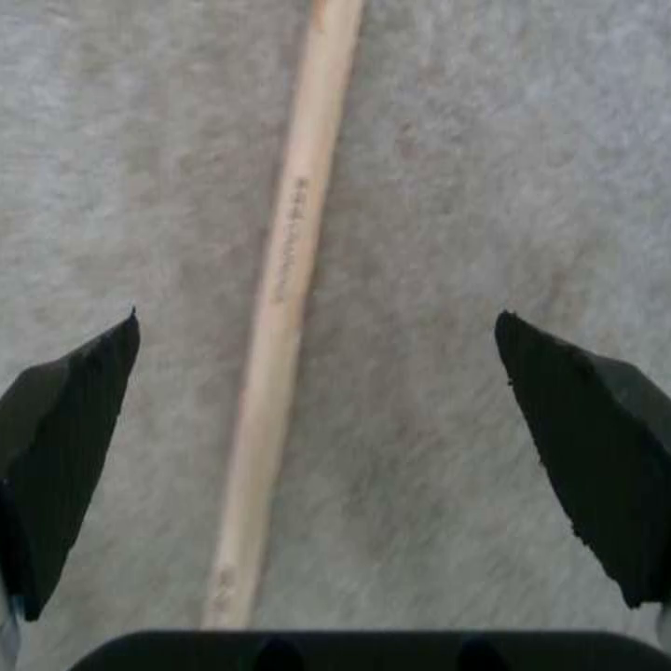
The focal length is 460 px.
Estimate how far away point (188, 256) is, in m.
0.179
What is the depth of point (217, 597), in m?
0.159
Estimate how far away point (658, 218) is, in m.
0.151
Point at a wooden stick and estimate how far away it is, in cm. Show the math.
Pixel: (282, 308)
Opposite edges: (255, 308), (304, 317)
Span in pixels = sqrt((304 - 255)^2 + (317 - 308)^2) = 50 px
Actual span: about 1.8 cm
Distance from the camera = focal length * actual span / span in pixels = 460 * 1.8 / 50 = 16.6 cm
